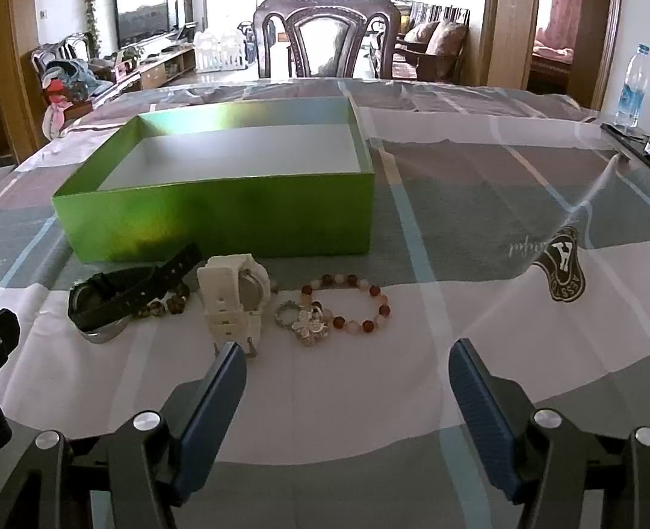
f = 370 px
Question: Between the white watch at <233, 297> and the black watch at <125, 294>, what's closest to the camera?
Answer: white watch

Question: Depth to the empty green box at <221, 215>, please. [mm] Digits only.
Answer: 273

Question: Please report the distance between the lens and the spot at <218, 406>. [mm] Digits only.
Answer: 90

Question: So how far away from us is the spot at <288, 19> in this picture? [mm] Digits only.
Answer: 950

Question: As seen in the photo, which lies farther from the camera: the dark wooden chair at <327, 35> or the spot at <149, 19>?
Answer: spot at <149, 19>

